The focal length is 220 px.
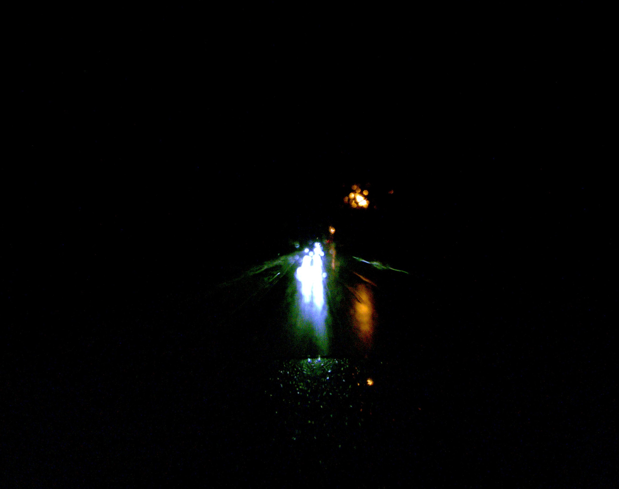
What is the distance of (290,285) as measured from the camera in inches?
364

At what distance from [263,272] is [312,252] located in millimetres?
19316

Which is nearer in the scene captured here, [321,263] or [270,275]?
[270,275]

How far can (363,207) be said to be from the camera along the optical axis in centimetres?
3042

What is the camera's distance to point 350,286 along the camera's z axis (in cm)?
862

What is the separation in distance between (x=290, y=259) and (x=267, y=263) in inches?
157

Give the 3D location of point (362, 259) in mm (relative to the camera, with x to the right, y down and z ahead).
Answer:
(4851, 1217, 20495)

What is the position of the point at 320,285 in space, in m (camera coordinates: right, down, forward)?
(0.43, 1.63, 9.13)

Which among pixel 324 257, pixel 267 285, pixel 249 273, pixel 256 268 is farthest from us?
pixel 324 257

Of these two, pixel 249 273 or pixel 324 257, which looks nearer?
pixel 249 273

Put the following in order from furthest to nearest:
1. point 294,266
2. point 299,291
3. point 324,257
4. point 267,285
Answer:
point 324,257, point 294,266, point 267,285, point 299,291

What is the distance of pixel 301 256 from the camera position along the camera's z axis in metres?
30.8

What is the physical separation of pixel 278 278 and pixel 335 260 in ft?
35.7

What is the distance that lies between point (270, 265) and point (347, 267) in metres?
6.68

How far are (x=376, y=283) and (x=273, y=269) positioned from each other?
8629mm

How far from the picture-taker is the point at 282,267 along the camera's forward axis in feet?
55.1

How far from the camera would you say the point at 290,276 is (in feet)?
39.1

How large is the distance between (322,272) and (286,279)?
3067mm

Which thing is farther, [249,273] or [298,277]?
[249,273]

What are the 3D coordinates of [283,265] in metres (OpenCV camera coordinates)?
(-2.33, 1.56, 18.44)

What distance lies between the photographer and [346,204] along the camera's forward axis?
40.1 metres

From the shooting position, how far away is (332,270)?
1406 cm

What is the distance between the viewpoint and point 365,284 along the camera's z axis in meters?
9.08
